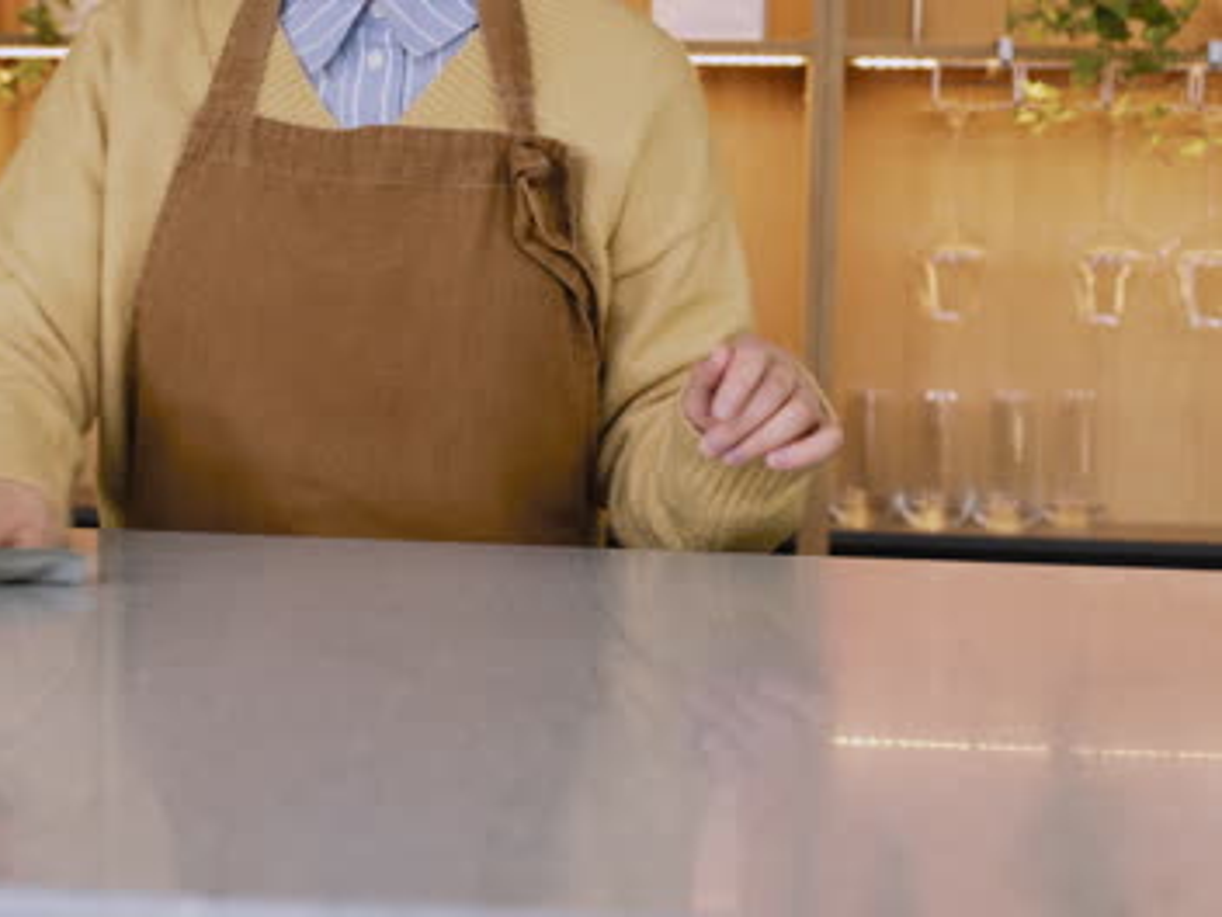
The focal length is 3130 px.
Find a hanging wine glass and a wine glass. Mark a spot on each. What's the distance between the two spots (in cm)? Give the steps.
Hanging wine glass: at (952, 227), depth ≈ 286.6 cm
Wine glass: at (1109, 244), depth ≈ 277.9 cm
Gap across the image ≈ 12.5 cm
Depth gap = 286.6 − 277.9 = 8.7 cm
Straight-line distance = √(gap across the image² + depth gap²) = √(12.5² + 8.7²) = 15.2 cm
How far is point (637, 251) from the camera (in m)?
1.644
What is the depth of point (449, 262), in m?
1.602
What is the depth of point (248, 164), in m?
1.617
